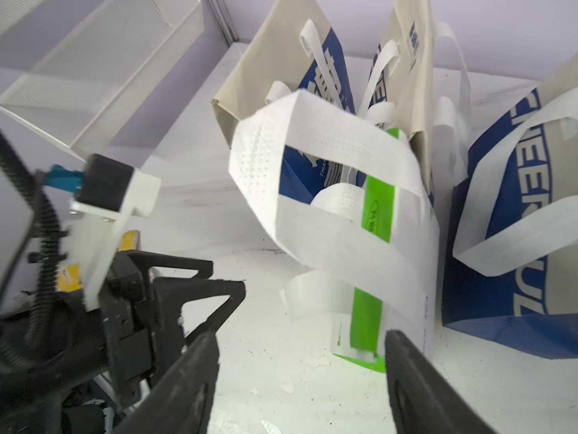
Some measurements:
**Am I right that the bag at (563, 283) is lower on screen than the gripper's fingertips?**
No.

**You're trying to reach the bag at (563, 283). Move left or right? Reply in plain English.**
With the gripper as reference, the bag at (563, 283) sits to the right.

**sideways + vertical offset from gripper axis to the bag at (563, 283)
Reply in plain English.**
The sideways and vertical offset from the gripper's axis to the bag at (563, 283) is 17 centimetres to the right and 3 centimetres down.

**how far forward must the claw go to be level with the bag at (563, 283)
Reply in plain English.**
The gripper's remaining advance to be level with the bag at (563, 283) is 6 centimetres.

